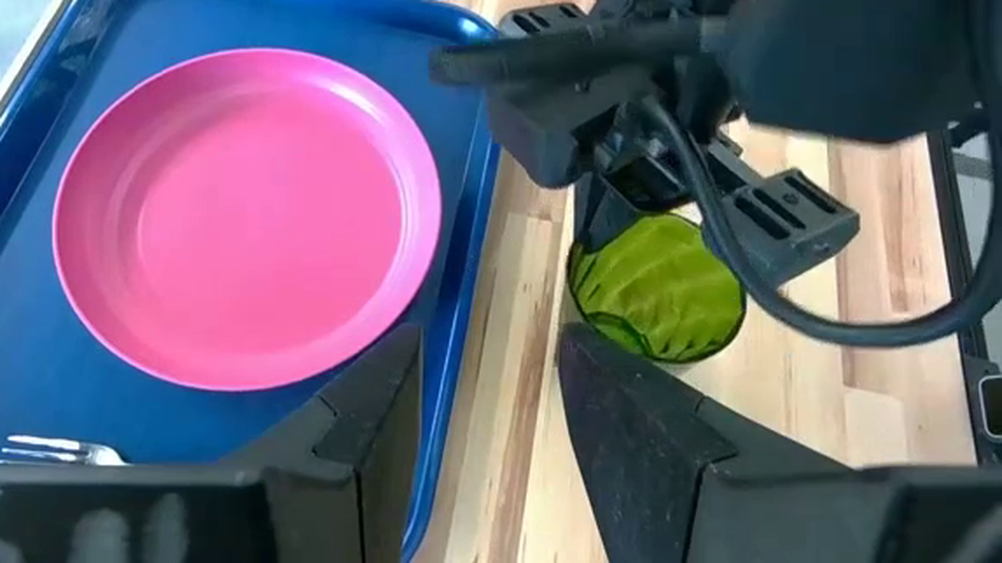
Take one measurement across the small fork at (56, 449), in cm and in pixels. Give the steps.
Physical size ≈ 6.8 cm
Opposite edges: (2, 448), (118, 452)
Size in the image = √((118 − 2)² + (452 − 448)²) = 116 px
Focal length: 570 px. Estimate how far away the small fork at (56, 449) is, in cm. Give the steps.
Depth = focal length × physical size / size in the image = 570 × 6.8 / 116 = 33.4 cm
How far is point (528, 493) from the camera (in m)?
0.365
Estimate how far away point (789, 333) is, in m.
0.424
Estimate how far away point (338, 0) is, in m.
0.488
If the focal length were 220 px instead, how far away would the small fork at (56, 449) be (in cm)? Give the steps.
Depth = focal length × physical size / size in the image = 220 × 6.8 / 116 = 12.9 cm
